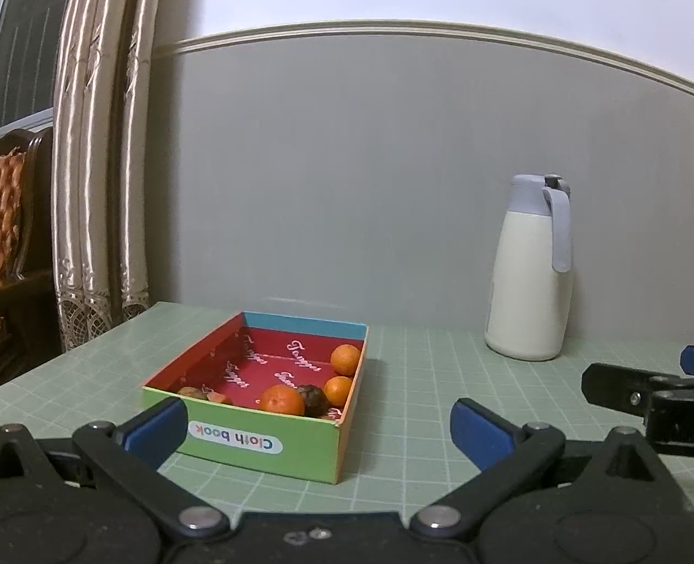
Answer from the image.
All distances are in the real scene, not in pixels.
distance from pixel (30, 123) to pixel (478, 225) is roughly 1.241 m
distance from pixel (43, 323) to pixel (541, 77) is roughly 1.086 m
distance from pixel (1, 281) to pixel (411, 253) is roughly 0.814 m
Comparing pixel (30, 123) and pixel (478, 225), the more distant object is pixel (30, 123).
